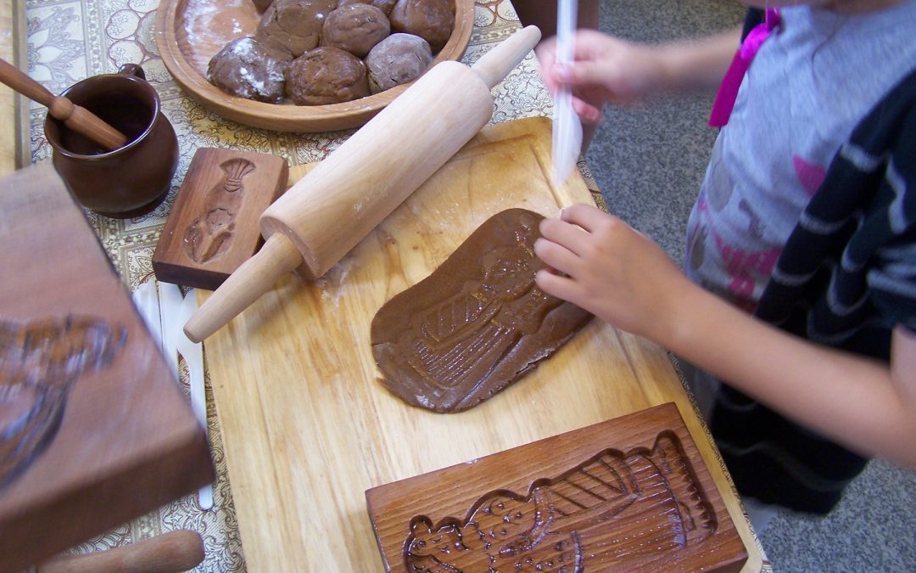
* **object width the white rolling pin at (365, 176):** 7 centimetres
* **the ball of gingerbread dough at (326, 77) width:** 8 centimetres
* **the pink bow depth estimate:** 73 centimetres
